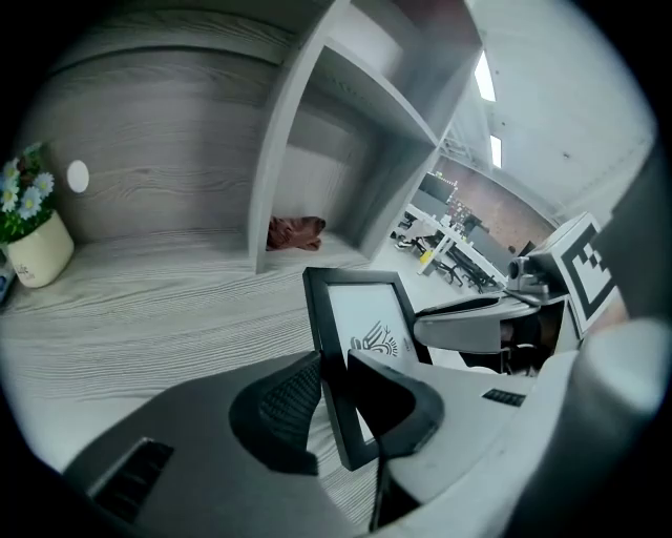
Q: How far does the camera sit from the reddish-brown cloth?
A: roughly 0.285 m
